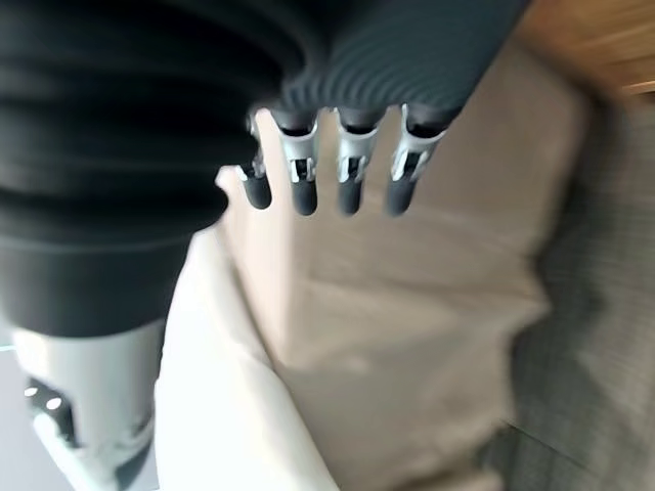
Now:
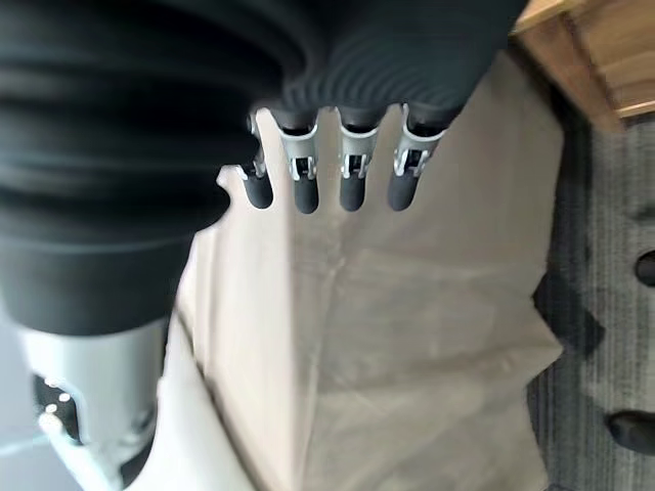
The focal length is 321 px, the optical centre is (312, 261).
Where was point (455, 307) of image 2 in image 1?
[434, 242]
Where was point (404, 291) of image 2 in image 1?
[387, 219]
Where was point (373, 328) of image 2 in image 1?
[356, 242]
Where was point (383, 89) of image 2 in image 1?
on the gripper
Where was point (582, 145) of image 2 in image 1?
[607, 123]
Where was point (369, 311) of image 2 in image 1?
[355, 228]
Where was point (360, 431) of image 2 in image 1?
[336, 314]
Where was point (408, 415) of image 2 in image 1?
[378, 314]
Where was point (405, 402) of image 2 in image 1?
[376, 304]
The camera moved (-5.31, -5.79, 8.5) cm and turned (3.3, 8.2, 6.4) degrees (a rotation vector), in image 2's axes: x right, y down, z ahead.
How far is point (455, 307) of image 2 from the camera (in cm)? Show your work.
In image 1: (434, 242)
Lens distortion: small
Without the rotation = (434, 242) rotated by (-3.3, -8.2, -6.4) degrees = (382, 251)
Parallax in x = 382 - 455 = -73 px
Pixels from centre = 382 - 312 = 70 px
Depth = (focal length * move right - pixels from centre * move ahead) / parallax = (321 * (-5.31) - 70 * 8.5) / (-73) = (-1704.51 - 595) / (-73) = -2299.51 / (-73) = 31.5 cm
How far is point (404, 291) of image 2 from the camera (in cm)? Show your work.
In image 1: (387, 219)
Lens distortion: small
Without the rotation = (387, 219) rotated by (-3.3, -8.2, -6.4) degrees = (336, 233)
Parallax in x = 336 - 404 = -68 px
Pixels from centre = 336 - 312 = 24 px
Depth = (focal length * move right - pixels from centre * move ahead) / parallax = (321 * (-5.31) - 24 * 8.5) / (-68) = (-1704.51 - 204) / (-68) = -1908.51 / (-68) = 28.1 cm
